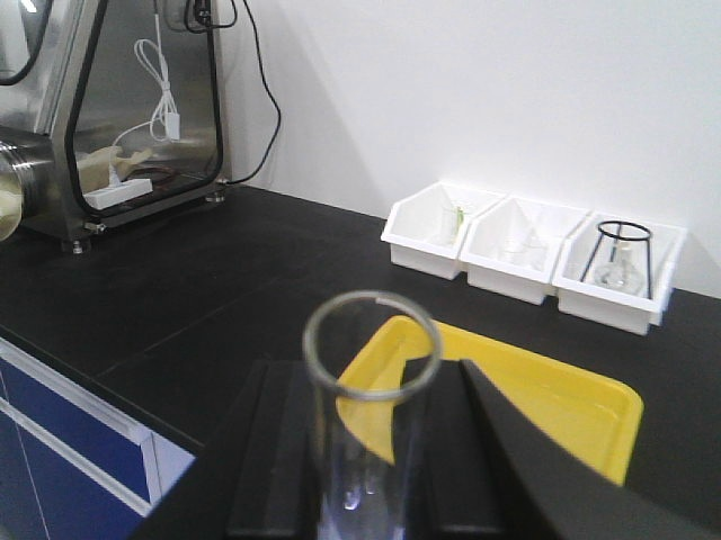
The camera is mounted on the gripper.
Question: Give me the range from the camera to pixel (683, 170).
Answer: Estimated at 0.939 m.

Question: i need the depth for pixel (56, 511)
Answer: It's 1.043 m away.

Question: Camera distance of pixel (16, 465)?
Answer: About 1.078 m from the camera.

Question: depth from camera for pixel (335, 122)
Answer: Its depth is about 1.294 m.

